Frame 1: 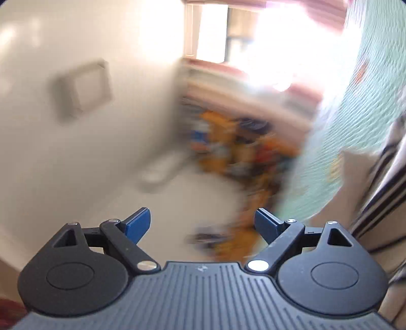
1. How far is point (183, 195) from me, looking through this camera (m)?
about 2.80 m
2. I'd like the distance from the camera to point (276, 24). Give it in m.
about 1.76 m
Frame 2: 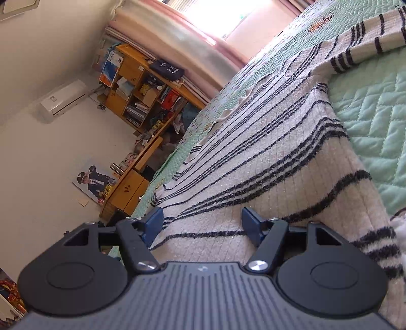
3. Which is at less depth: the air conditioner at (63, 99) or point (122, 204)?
point (122, 204)
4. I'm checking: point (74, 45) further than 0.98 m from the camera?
yes
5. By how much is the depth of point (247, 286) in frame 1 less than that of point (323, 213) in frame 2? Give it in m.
0.04 m
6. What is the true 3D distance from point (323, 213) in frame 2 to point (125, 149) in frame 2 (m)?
about 2.64 m
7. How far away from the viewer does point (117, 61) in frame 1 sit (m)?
about 1.72 m
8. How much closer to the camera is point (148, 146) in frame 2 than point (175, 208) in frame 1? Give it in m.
0.59 m
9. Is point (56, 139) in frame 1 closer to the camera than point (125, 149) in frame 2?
yes
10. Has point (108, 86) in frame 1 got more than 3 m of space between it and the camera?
no
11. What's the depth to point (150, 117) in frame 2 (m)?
about 2.57 m
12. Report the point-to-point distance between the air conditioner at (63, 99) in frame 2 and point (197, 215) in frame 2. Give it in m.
about 2.77 m
